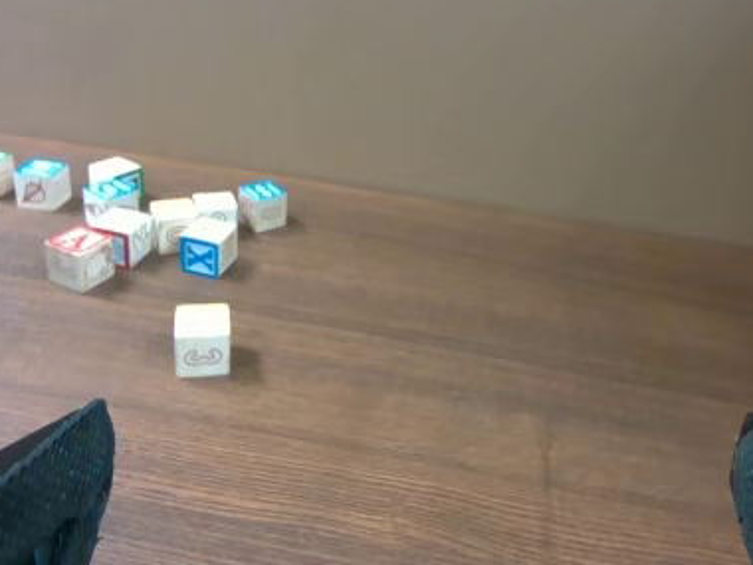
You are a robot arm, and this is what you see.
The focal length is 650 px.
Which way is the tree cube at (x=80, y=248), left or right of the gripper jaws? left
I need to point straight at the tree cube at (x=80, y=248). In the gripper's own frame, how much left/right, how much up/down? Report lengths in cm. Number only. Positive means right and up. (-22.8, -12.9)
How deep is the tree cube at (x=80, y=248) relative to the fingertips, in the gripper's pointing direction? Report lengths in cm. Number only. 29.7
